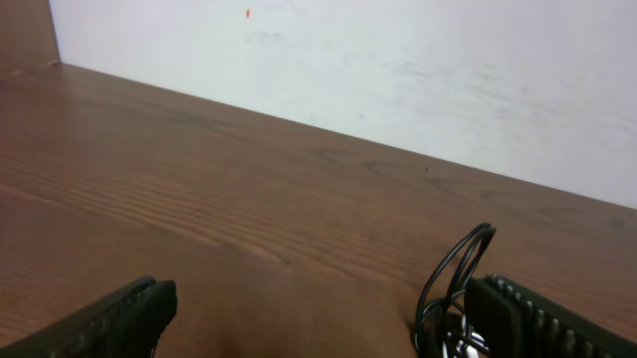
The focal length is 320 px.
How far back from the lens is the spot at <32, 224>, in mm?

292 millimeters.

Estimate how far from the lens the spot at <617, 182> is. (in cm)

61.4 centimeters.

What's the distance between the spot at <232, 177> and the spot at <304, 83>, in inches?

9.8 inches.

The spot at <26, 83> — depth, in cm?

51.8 centimeters.

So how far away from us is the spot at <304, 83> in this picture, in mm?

581 millimeters.

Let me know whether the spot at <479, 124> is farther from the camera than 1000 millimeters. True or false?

False.

